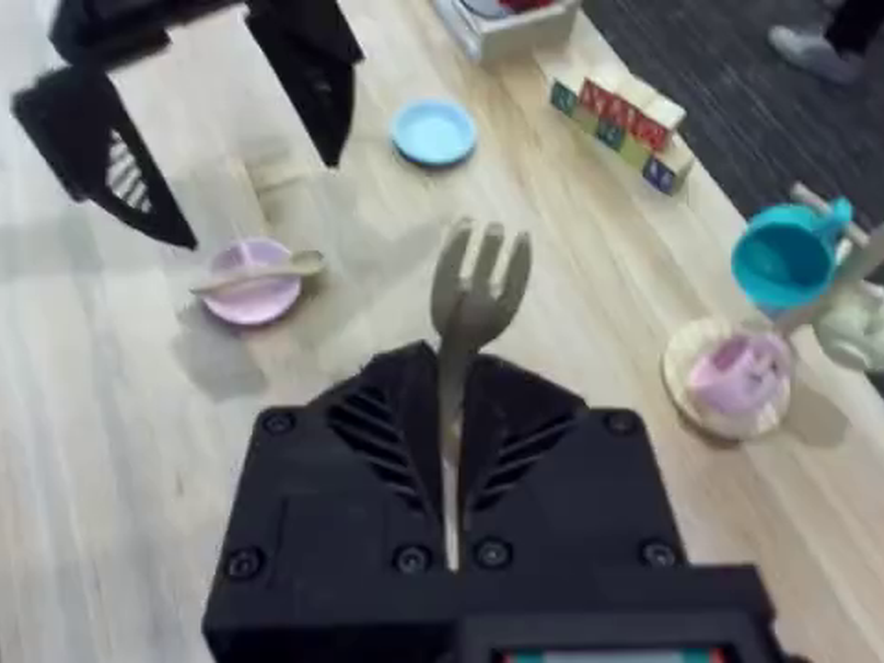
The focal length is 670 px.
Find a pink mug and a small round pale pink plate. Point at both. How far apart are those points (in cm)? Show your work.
Pink mug: pixel (737, 374), depth: about 44.7 cm
Small round pale pink plate: pixel (249, 304), depth: about 53.3 cm
Offset in the image plane: about 35.2 cm
Depth offset = 53.3 - 44.7 = 8.6 cm
Total distance = sqrt(offset in the image plane^2 + depth offset^2) = sqrt(35.2^2 + 8.6^2) = 36.2 cm
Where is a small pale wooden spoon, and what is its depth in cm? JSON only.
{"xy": [308, 260], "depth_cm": 55.1}
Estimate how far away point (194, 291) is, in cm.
52.3
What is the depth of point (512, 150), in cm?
63.8
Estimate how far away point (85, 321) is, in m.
0.522
